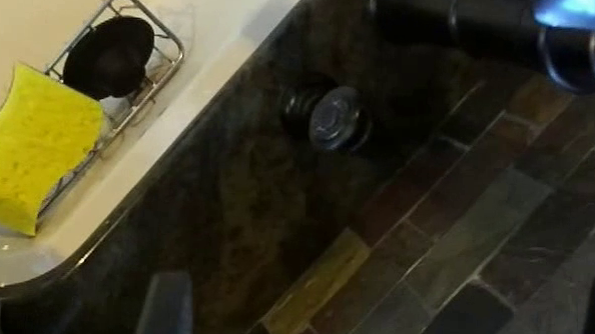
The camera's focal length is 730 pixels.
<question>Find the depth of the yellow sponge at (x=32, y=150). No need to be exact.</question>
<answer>Approx. 53 cm</answer>
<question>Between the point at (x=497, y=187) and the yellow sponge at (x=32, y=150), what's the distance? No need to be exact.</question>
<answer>Approx. 33 cm</answer>
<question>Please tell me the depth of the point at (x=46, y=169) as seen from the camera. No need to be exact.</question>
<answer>Approx. 54 cm</answer>
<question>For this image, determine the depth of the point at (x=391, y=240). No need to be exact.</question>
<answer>Approx. 51 cm</answer>
